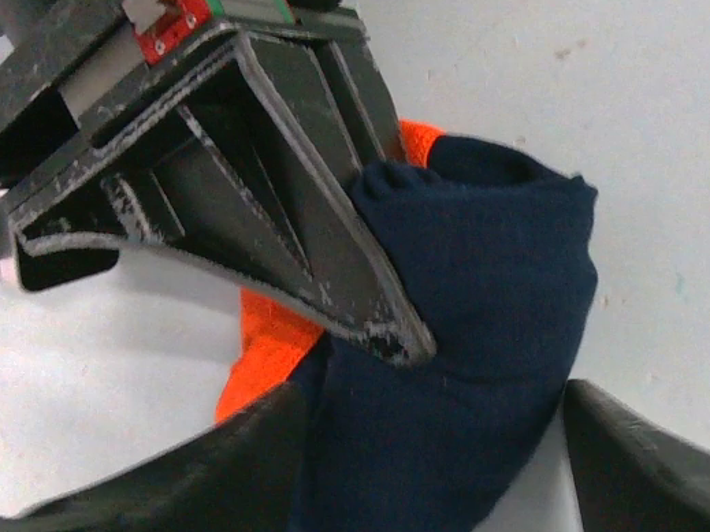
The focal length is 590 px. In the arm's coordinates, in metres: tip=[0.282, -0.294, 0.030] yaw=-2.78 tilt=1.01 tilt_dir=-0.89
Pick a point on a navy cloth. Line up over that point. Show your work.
Navy cloth: pixel (428, 431)
Where the gripper would land: (432, 397)
Offset right in the picture ≈ 0.003 m
Offset up in the picture ≈ -0.007 m
Picture right, in the arm's axes = (cos(yaw), sin(yaw)) = (cos(-2.78), sin(-2.78)) = (-0.935, -0.354)
Picture up, in the arm's axes = (-sin(yaw), cos(yaw)) = (0.354, -0.935)
Move = offset right · picture right + offset up · picture up = 0.003 · (-0.935, -0.354) + (-0.007) · (0.354, -0.935) = (-0.005, 0.005) m
Target = tip + move = (0.282, -0.294) + (-0.005, 0.005) = (0.277, -0.289) m
Distance to move = √((-0.005)² + 0.005²) = 0.007 m
Lined up already (within 0.02 m)? 0.007 < 0.02, so yes
